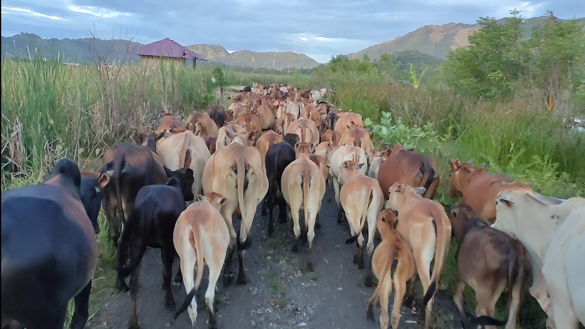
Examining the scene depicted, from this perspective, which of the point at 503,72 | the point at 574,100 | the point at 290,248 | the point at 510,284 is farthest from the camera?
the point at 503,72

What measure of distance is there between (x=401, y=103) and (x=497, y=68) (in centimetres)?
681

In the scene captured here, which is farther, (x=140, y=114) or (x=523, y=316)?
(x=140, y=114)

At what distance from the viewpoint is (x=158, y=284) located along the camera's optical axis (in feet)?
14.3

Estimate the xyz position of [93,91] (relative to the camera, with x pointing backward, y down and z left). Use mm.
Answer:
(-8031, -1375, 3739)

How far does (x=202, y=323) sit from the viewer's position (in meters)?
3.75

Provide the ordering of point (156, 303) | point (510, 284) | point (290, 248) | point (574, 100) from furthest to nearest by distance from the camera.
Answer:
point (574, 100), point (290, 248), point (156, 303), point (510, 284)

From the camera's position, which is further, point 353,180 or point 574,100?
point 574,100

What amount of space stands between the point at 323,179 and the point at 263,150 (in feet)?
4.68

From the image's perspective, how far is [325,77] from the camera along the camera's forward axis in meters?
22.1

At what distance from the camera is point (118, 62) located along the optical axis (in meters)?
8.67

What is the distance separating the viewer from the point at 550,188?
470 cm

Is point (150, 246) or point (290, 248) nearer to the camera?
point (150, 246)

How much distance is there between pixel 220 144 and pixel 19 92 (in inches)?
122

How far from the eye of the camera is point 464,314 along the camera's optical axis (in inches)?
138

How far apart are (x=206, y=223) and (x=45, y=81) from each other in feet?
15.4

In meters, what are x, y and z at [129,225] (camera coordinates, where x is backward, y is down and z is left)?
(-3.54, 0.50, 1.35)

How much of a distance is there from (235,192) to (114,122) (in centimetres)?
435

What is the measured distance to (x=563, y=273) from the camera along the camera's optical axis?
2.72 m

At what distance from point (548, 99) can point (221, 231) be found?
807cm

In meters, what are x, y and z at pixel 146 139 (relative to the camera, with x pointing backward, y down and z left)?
(-5.59, -0.33, 1.91)

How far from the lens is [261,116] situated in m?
9.23

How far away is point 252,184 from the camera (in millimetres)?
4520
